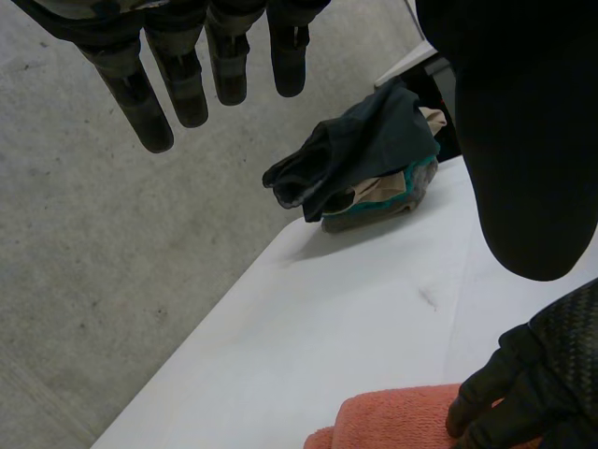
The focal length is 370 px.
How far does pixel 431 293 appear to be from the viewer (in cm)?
41.9

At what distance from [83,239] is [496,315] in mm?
642

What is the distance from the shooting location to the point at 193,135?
874 mm

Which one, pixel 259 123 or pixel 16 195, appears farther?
pixel 259 123

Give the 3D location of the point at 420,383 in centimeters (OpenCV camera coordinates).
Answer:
(10.6, 13.8, 32.2)

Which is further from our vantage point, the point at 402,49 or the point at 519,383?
the point at 402,49

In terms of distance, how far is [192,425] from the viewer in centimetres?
45.8

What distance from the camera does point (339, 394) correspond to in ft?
1.20

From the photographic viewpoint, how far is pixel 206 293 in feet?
2.60

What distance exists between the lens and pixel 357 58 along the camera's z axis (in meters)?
1.66

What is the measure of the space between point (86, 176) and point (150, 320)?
0.960 feet

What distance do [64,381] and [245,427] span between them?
1.166 ft

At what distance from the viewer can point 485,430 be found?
16.9 centimetres

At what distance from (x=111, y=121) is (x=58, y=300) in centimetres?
36.2

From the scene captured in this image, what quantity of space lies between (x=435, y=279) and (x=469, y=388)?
25.1 centimetres

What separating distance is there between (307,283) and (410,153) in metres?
0.27

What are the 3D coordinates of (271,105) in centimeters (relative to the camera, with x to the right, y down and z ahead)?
(-8.7, -37.3, 111.7)

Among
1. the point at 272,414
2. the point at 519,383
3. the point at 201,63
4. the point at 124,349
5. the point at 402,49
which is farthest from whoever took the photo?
the point at 402,49

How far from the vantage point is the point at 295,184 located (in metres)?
0.62

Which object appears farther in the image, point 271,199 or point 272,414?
point 271,199

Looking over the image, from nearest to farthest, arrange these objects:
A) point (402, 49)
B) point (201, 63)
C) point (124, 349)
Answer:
point (124, 349) < point (201, 63) < point (402, 49)

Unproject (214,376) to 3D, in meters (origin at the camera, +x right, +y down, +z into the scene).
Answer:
(-0.124, 0.216, 0.531)

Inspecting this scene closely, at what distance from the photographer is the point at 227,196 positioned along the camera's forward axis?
2.968 feet
